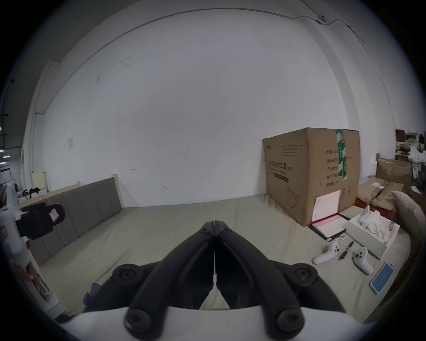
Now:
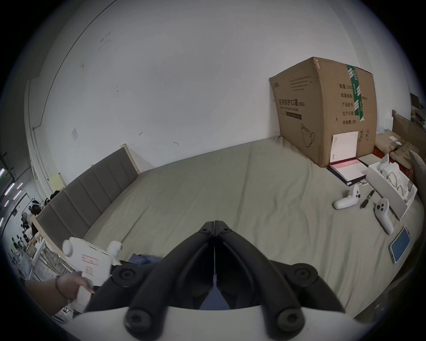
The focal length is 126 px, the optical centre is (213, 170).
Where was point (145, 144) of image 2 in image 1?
[135, 180]
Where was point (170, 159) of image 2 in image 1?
[157, 201]
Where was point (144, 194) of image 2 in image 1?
[127, 232]
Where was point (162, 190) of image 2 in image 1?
[146, 234]
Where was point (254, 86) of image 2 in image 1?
[247, 145]
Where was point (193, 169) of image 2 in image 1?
[180, 218]
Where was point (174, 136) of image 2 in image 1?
[165, 180]
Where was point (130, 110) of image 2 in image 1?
[128, 143]
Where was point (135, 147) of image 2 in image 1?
[125, 181]
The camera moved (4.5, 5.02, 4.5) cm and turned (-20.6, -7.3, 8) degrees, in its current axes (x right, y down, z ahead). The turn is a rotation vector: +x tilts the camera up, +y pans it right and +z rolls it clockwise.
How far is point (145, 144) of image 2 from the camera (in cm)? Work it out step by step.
In image 1: (135, 180)
Lens distortion: too large to triangulate
Estimated depth ~ 114.4 cm
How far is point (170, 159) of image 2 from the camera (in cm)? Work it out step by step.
In image 1: (157, 201)
Lens distortion: too large to triangulate
Estimated depth ~ 119.8 cm
